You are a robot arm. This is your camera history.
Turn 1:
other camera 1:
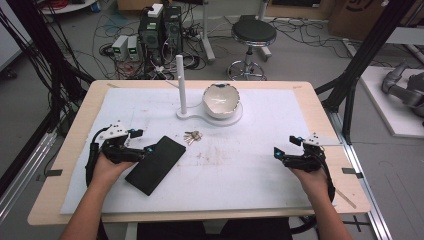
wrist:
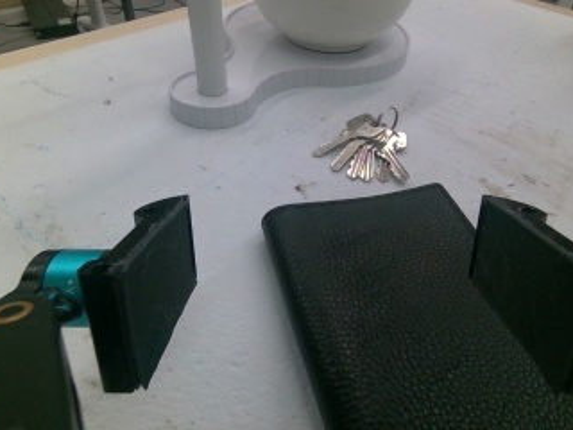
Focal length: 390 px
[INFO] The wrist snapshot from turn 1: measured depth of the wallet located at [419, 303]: 15 cm
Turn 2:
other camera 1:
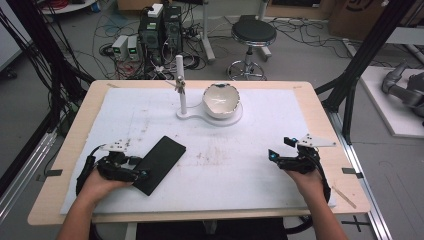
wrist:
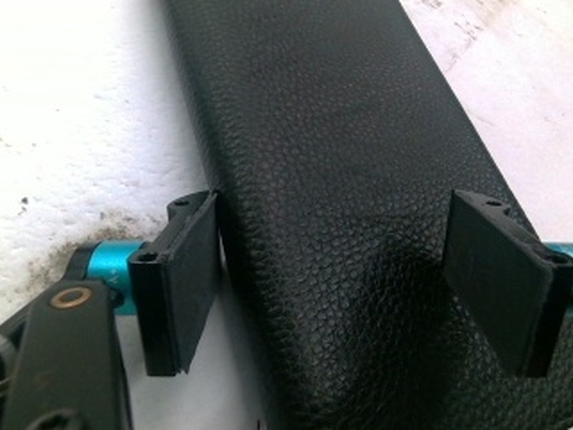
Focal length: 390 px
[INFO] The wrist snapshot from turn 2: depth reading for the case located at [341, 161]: 11 cm
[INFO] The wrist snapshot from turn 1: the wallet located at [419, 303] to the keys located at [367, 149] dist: 13 cm
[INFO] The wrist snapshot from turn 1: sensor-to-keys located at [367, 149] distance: 25 cm
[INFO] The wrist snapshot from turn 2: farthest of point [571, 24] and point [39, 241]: point [571, 24]
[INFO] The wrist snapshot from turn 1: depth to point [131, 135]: 24 cm
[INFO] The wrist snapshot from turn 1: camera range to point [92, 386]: 13 cm
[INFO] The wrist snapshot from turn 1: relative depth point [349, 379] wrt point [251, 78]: -16 cm
